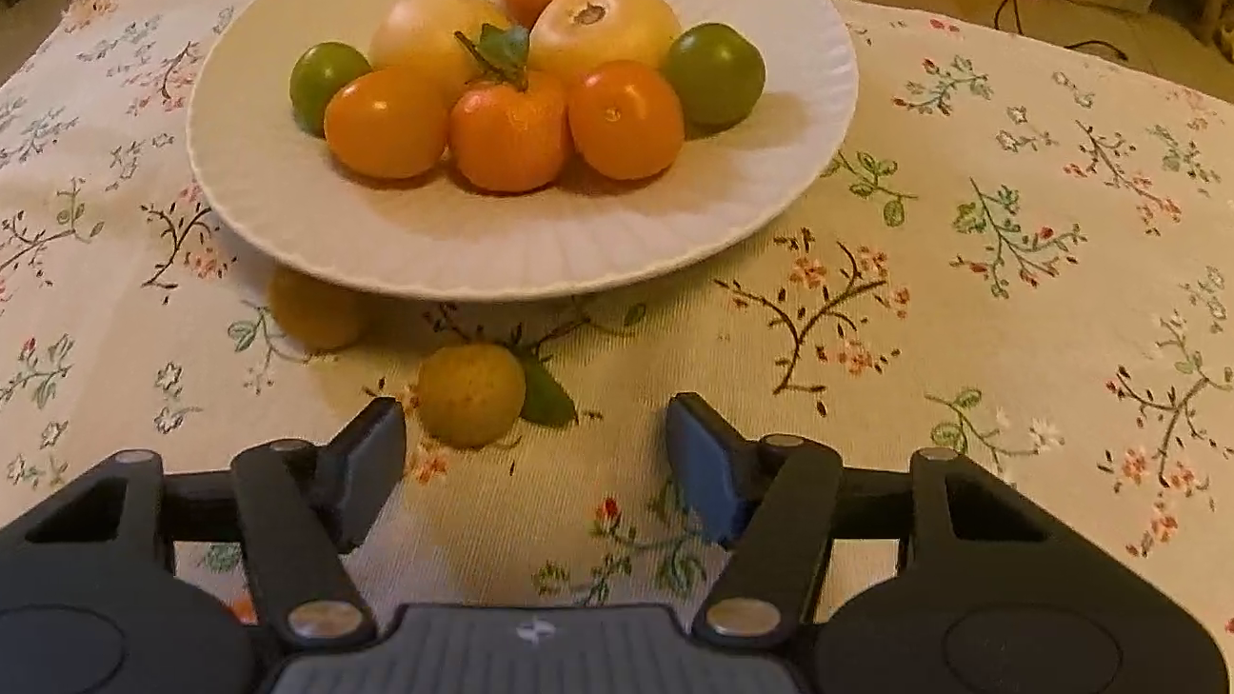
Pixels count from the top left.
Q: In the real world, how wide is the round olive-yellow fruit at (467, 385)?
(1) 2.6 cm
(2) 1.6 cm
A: (1) 2.6 cm
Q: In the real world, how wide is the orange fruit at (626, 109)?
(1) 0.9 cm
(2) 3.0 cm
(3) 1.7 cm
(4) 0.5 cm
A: (2) 3.0 cm
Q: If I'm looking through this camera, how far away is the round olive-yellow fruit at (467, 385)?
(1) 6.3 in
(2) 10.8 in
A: (1) 6.3 in
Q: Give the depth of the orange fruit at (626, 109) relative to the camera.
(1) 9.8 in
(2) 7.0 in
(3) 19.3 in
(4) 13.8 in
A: (2) 7.0 in
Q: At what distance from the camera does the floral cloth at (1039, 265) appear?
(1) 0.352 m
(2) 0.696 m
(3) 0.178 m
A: (3) 0.178 m
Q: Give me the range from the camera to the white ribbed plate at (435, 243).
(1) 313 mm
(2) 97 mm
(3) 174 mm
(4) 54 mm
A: (3) 174 mm
